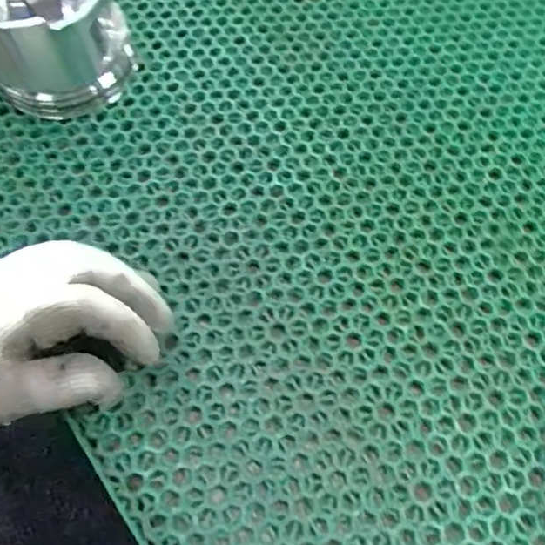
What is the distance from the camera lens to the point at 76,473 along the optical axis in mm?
472

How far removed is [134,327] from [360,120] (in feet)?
0.695

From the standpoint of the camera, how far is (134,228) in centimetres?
37.5

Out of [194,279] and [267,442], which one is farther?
[194,279]

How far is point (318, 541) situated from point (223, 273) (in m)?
0.154

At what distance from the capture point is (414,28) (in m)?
0.440

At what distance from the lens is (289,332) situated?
34.5 centimetres

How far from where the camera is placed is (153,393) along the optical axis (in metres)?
0.334

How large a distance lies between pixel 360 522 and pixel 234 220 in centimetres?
18.5

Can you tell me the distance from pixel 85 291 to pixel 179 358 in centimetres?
7.2

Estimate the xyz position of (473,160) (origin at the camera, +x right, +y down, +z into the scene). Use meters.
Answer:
(0.134, -0.074, 0.392)

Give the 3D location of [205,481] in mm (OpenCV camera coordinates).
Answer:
(-34, 105, 314)

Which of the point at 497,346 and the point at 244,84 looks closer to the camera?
the point at 497,346

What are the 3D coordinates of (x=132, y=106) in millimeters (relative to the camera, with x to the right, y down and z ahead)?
(-94, -112, 411)

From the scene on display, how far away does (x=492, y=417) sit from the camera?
320mm

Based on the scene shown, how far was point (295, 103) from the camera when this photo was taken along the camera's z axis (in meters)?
0.413

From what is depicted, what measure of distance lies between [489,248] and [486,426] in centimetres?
10.8

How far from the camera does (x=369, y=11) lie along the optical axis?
449mm

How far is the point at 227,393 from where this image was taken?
0.333 m

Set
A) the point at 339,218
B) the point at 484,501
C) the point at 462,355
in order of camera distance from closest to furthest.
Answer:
the point at 484,501 < the point at 462,355 < the point at 339,218

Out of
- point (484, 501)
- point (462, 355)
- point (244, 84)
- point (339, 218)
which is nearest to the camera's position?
point (484, 501)

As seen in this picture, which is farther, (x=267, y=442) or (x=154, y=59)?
(x=154, y=59)

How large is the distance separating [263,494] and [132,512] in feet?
0.212
